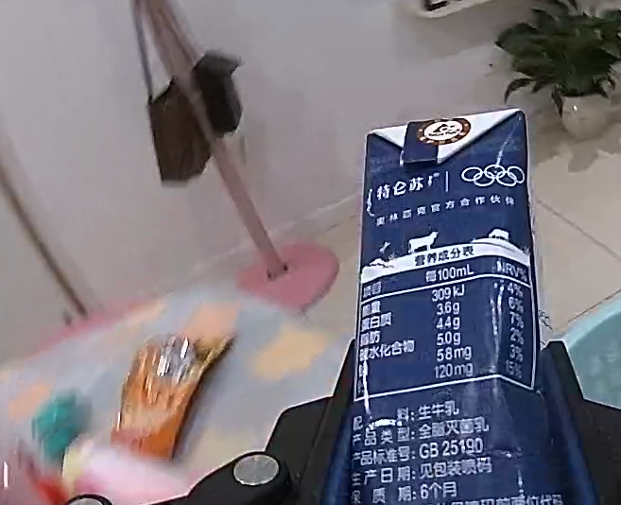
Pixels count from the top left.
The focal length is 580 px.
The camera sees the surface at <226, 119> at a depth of 5 feet.
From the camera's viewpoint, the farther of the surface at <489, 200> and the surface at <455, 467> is the surface at <489, 200>.
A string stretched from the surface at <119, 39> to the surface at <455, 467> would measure 6 feet.
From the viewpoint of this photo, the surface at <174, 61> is 5 feet away.
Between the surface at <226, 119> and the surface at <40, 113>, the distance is 2 feet.
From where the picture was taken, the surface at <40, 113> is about 5 feet away.
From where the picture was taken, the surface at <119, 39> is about 5 feet away.
